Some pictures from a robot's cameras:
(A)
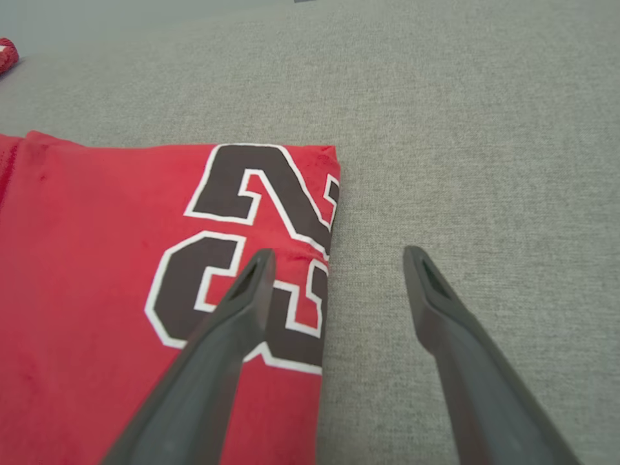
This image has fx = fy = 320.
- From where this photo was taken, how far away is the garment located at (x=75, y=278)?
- 14 cm.
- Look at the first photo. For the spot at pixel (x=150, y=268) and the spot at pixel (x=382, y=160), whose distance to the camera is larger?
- The spot at pixel (x=382, y=160).
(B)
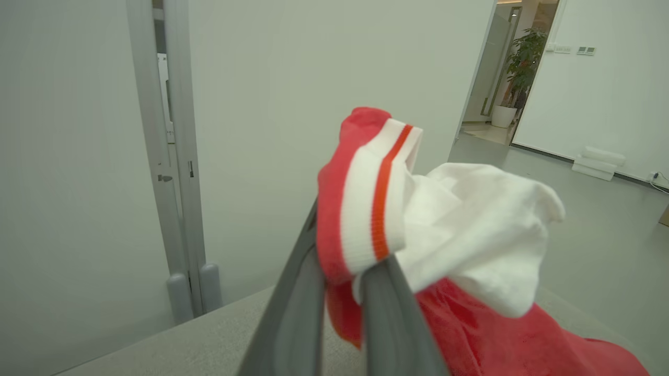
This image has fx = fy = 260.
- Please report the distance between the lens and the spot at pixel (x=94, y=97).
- 30 cm.
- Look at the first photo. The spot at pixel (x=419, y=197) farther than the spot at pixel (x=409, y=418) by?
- 4 cm.
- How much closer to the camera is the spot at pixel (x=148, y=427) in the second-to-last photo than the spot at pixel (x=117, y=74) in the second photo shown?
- 25 cm.
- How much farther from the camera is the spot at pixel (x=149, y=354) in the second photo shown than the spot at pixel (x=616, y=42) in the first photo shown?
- 8 cm.
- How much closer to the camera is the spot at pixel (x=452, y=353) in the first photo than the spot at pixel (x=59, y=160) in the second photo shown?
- 23 cm.
